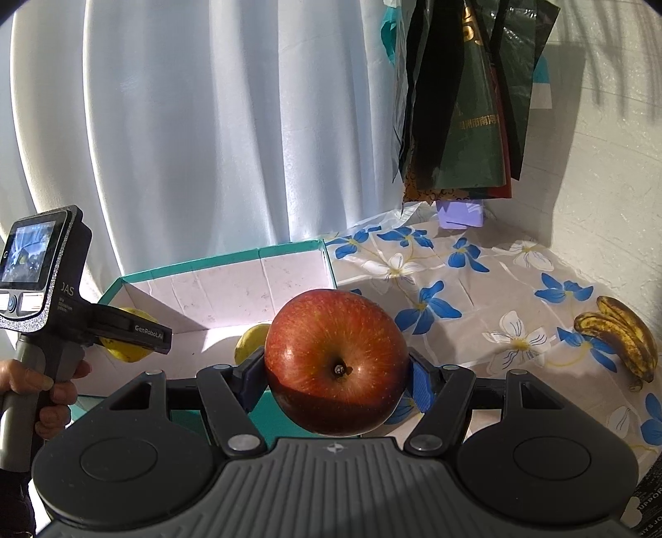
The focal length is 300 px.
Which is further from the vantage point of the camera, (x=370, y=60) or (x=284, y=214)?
(x=284, y=214)

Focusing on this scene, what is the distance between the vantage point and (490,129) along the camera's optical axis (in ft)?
0.97

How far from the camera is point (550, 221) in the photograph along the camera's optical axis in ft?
1.49

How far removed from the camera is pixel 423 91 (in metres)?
0.30

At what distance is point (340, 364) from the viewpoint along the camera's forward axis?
4.37 inches

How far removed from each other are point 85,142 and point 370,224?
1.883 feet

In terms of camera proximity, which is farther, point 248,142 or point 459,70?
point 248,142

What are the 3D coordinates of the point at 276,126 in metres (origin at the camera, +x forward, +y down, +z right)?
(0.489, -0.266, -0.102)

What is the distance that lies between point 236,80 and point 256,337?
41.0 centimetres

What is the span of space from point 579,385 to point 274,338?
335mm

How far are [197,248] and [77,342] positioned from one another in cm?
41.0

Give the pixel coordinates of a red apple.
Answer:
[337, 364]

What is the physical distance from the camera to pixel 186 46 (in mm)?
352

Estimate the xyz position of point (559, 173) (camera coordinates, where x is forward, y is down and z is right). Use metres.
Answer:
(0.400, -0.178, 0.381)

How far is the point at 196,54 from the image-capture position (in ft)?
1.21

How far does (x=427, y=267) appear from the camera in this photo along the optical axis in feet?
1.56

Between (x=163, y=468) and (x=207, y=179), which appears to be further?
(x=207, y=179)

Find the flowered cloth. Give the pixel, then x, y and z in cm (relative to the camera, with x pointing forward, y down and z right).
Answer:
(476, 289), at (41.5, 1.6, 20.4)

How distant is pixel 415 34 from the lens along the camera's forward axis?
0.832 ft
